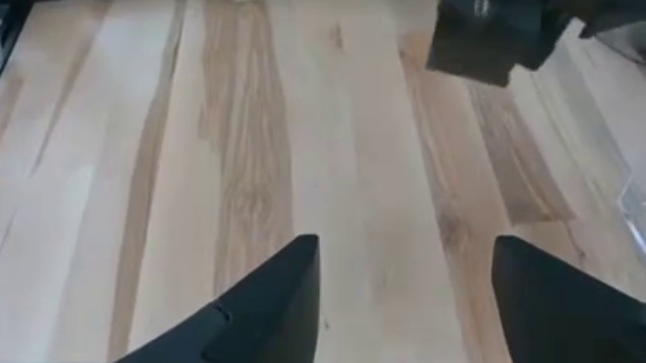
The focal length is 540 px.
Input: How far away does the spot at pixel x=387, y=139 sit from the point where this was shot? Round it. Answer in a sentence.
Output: It's roughly 14 in from the lens.
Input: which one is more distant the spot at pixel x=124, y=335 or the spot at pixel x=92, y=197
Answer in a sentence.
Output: The spot at pixel x=92, y=197 is more distant.
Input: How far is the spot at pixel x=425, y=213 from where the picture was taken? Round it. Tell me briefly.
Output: 13 in, roughly.
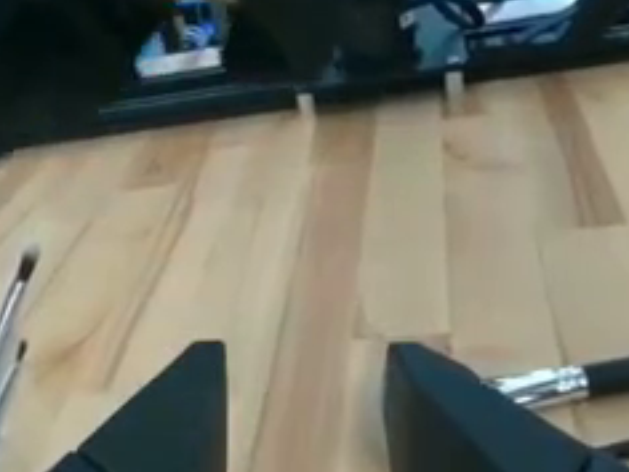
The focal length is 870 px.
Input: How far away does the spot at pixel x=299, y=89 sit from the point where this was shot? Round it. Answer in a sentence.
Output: It's roughly 26 in from the lens.
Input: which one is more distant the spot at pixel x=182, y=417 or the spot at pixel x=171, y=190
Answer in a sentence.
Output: The spot at pixel x=171, y=190 is more distant.
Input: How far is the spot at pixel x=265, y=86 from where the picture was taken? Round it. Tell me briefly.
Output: 26 in, roughly.
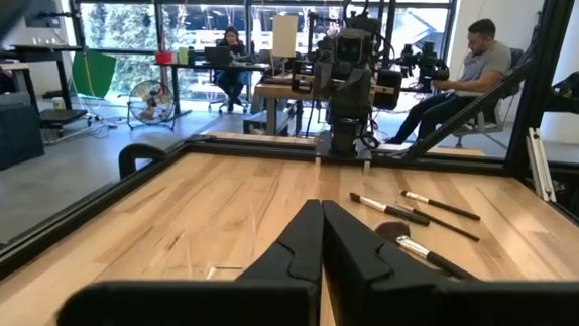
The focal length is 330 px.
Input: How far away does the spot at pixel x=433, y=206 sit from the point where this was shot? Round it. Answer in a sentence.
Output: It's roughly 22 in from the lens.
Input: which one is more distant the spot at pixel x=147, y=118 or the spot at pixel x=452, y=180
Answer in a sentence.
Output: The spot at pixel x=147, y=118 is more distant.
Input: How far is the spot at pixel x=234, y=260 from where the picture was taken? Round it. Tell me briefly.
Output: 16 in, roughly.
